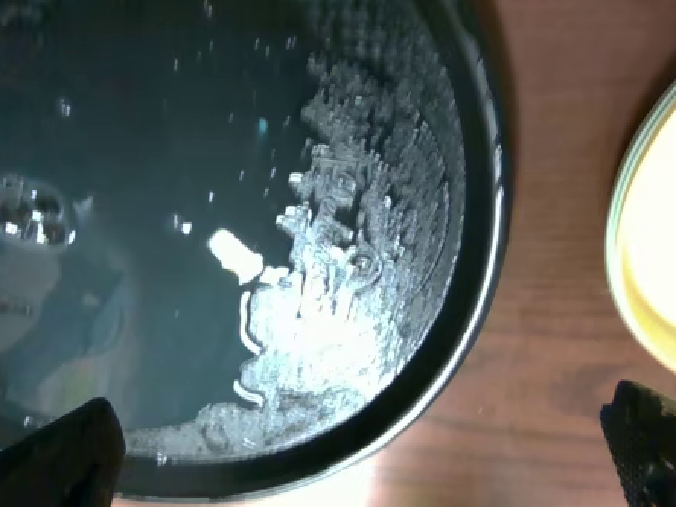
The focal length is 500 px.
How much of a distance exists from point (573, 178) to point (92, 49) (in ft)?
0.722

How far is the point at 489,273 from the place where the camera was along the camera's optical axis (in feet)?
0.752

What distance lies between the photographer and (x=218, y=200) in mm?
237

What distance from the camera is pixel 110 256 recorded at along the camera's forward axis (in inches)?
10.04

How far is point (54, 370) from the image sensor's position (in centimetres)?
29.0

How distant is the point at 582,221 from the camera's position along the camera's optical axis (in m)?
0.230

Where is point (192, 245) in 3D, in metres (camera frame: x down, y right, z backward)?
(-0.004, -0.072, -0.248)

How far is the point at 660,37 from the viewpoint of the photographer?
195 millimetres

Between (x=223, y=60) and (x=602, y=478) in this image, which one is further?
(x=602, y=478)

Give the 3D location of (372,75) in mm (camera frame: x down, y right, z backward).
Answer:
(-75, 15, -207)

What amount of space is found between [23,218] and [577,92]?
0.268 metres

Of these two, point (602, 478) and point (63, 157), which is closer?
point (63, 157)

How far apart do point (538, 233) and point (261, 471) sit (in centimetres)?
21.3

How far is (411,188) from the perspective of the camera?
0.226 m

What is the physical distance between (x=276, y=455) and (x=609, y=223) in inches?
8.84

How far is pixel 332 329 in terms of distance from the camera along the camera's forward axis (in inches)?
10.31

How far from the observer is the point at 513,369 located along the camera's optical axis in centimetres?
26.8

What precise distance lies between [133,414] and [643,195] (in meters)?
0.298

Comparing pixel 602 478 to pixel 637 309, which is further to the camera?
pixel 602 478

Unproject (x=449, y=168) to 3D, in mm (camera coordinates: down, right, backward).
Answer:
(-38, 50, -219)

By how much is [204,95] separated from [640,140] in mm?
182
